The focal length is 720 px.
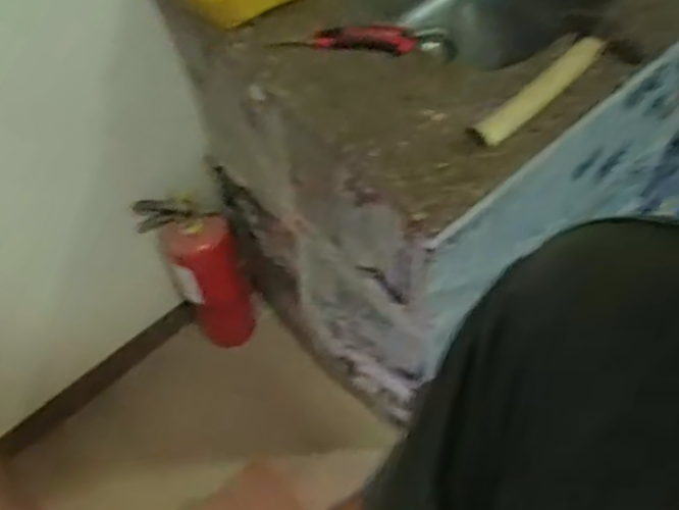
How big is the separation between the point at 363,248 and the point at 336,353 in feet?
1.464

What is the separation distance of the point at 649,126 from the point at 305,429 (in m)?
1.071

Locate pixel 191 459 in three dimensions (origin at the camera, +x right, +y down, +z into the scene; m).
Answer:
(-0.359, 0.495, 1.737)

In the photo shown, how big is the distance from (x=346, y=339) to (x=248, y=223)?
294mm

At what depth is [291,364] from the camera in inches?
69.50

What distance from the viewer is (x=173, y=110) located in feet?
4.686

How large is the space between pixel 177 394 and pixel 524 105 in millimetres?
1186

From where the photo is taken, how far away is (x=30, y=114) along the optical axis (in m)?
1.419

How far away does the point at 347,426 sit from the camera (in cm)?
179.6

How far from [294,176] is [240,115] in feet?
0.528

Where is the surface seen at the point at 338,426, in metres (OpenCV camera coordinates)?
(-0.001, 0.430, 1.796)

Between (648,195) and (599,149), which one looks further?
(648,195)

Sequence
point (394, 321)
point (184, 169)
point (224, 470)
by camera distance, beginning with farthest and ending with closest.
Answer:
1. point (224, 470)
2. point (184, 169)
3. point (394, 321)

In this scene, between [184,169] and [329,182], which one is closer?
[329,182]

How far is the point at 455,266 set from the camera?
3.254 feet

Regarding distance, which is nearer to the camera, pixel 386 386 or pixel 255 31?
pixel 255 31

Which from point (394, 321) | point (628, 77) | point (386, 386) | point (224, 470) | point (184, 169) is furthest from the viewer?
point (224, 470)

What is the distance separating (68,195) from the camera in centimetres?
159.2

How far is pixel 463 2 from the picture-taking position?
1.241 meters

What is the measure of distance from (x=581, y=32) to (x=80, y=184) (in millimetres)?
1104

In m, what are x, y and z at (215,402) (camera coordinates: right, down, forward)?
(-0.303, 0.360, 1.755)

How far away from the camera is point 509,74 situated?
0.928 meters

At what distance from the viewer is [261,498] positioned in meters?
1.363
